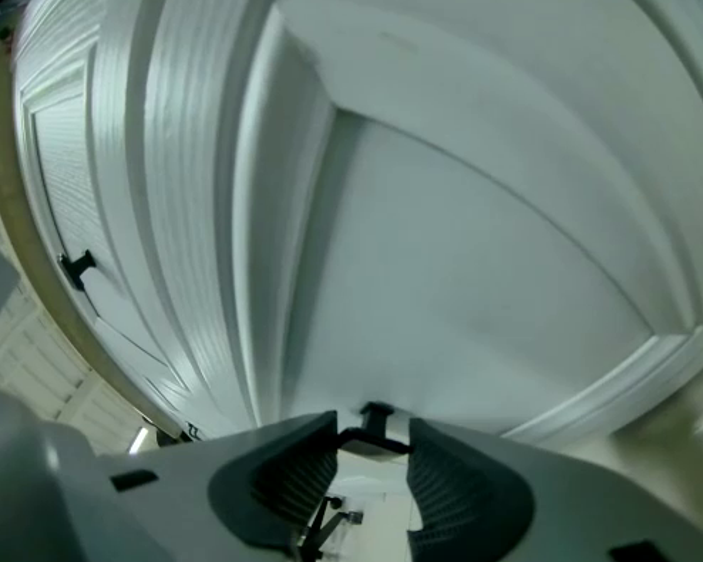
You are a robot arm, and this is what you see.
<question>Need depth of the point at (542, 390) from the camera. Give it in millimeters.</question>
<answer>Its depth is about 62 mm.</answer>
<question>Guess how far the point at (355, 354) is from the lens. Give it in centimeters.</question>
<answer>Somewhere near 7.7 cm.</answer>
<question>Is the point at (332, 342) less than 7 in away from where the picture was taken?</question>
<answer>Yes.</answer>
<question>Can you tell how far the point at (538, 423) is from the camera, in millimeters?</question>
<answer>Roughly 71 mm.</answer>
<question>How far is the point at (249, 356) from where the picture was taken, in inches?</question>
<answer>About 3.4 in from the camera.</answer>
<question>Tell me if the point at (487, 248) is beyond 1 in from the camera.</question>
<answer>Yes.</answer>
